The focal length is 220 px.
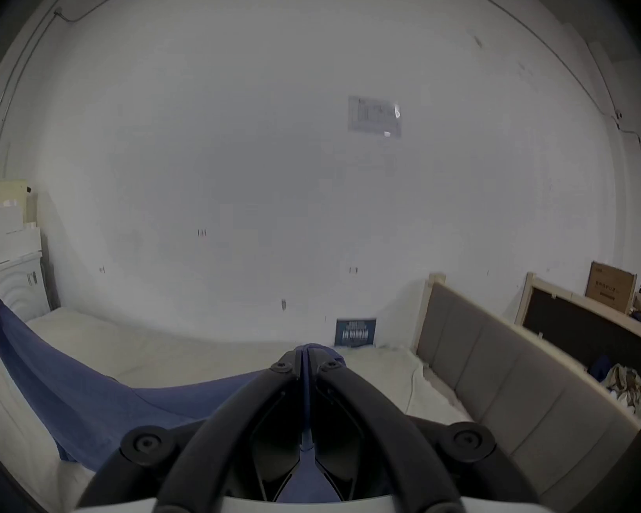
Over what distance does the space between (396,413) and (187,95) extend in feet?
3.786

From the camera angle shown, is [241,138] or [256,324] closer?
[241,138]

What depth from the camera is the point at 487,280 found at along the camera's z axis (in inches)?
38.31

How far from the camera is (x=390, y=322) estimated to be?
3.142 feet

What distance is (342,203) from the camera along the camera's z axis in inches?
33.24

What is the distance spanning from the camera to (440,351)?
0.677 metres

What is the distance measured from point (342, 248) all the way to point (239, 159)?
538 mm

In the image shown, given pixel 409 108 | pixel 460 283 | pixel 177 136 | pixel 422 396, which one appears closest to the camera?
pixel 422 396

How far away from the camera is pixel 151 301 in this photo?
2.771 feet

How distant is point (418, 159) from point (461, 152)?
0.859 feet

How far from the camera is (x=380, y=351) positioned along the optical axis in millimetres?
871

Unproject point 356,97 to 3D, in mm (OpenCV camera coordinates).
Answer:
(160, -658, 766)

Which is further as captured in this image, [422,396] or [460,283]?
[460,283]

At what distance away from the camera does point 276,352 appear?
2.746 ft

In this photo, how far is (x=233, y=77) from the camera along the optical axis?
698 mm

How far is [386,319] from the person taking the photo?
953 millimetres

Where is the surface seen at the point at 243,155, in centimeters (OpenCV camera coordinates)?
(-29.7, -39.4, 77.4)

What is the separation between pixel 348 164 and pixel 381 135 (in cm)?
19.8

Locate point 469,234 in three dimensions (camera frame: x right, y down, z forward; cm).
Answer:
(71.4, -10.2, 91.5)

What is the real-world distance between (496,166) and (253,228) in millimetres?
1237

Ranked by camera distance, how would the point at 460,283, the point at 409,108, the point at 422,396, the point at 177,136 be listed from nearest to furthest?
the point at 422,396 → the point at 177,136 → the point at 409,108 → the point at 460,283

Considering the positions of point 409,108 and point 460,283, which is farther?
point 460,283

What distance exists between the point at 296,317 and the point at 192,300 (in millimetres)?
469
